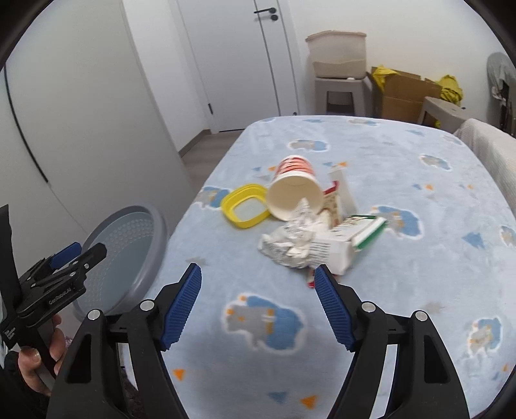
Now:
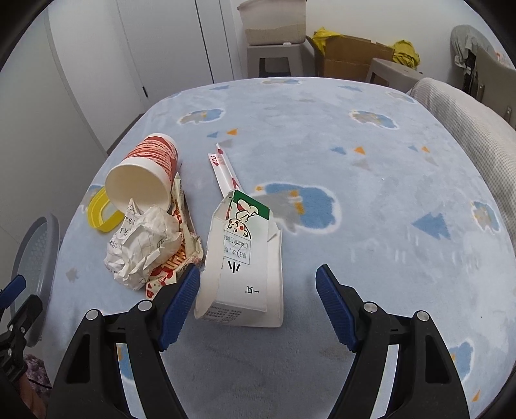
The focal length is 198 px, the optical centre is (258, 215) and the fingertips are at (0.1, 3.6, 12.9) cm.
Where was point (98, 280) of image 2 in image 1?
[238, 268]
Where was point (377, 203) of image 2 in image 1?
[442, 223]
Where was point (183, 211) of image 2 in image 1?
[340, 217]
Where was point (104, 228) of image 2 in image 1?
[244, 224]
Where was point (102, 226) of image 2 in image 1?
[242, 222]
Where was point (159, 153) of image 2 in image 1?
[312, 172]
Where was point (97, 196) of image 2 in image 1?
[228, 197]
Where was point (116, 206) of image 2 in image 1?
[269, 207]
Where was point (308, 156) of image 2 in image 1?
[400, 189]
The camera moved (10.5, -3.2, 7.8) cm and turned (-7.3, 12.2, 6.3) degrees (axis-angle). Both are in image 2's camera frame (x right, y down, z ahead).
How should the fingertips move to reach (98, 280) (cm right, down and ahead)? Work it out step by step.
In image 1: (238, 268)
Lens distortion: too large to triangulate
Depth by eye ≈ 15.1 cm
Right of the camera ≈ -17.0 cm
Down from the camera ≈ 6.9 cm
Offset = (right, down, depth) - fingertips = (-17.0, 6.9, 15.1) - (0.1, 3.6, 12.9) = (-17.1, 3.3, 2.2) cm
If I closed now, would that point be between the fingertips? no
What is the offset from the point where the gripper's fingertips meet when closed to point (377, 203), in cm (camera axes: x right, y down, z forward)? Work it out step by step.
In image 1: (442, 223)
Lens distortion: too large to triangulate
Depth by eye ≈ 16.8 cm
Right of the camera ≈ 11.6 cm
Down from the camera ≈ -1.2 cm
Offset = (right, down, depth) - fingertips = (11.6, -1.2, 16.8) - (0.1, 3.6, 12.9) = (11.5, -4.8, 3.9) cm
If I closed now, would that point be between the fingertips? no
